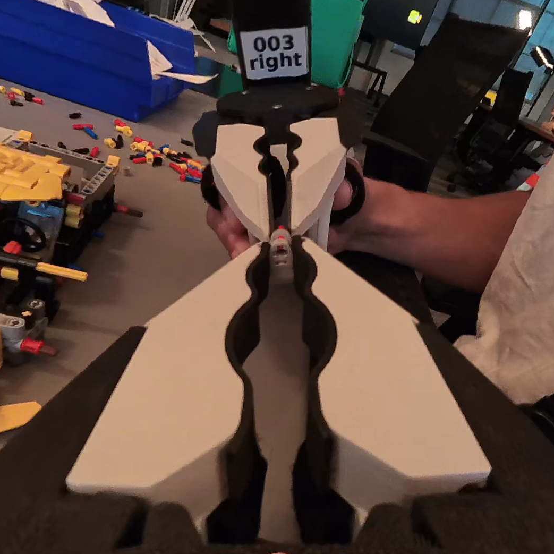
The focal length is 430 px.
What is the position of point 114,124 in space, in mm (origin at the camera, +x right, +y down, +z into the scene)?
(-196, -186, 526)

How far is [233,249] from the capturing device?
25.6 centimetres

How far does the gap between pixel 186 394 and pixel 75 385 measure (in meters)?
0.021

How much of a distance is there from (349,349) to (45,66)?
60.2 cm

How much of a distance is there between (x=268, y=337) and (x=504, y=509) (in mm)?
229

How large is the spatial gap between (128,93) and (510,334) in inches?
19.84

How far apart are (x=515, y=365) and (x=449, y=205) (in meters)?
0.157

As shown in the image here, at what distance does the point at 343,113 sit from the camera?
23.2 centimetres

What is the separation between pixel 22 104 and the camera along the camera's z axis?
49.5 cm

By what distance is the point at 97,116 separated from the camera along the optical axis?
21.21 inches

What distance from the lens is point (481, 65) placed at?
116.9cm

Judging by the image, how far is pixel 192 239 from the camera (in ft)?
1.190

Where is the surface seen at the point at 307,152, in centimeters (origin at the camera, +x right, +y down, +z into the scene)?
(1.3, -5.5, 18.9)

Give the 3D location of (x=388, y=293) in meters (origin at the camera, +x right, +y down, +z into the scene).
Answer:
(0.090, 0.013, 0.342)

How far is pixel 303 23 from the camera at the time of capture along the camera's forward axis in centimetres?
24.3

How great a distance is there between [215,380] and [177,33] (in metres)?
0.735

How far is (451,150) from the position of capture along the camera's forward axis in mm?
4544

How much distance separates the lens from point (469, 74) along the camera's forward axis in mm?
1198
